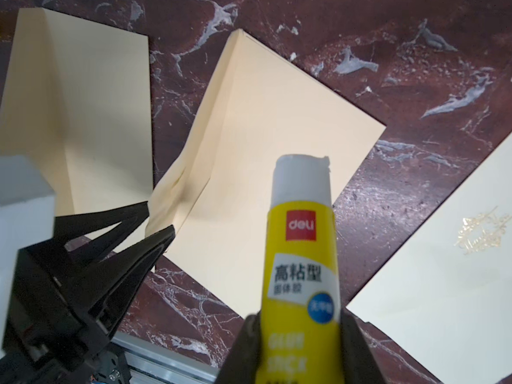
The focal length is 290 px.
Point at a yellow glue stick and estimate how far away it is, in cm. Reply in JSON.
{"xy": [300, 380], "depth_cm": 7.2}
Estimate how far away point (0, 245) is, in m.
0.118
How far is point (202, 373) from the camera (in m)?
0.342
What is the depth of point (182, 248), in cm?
28.3
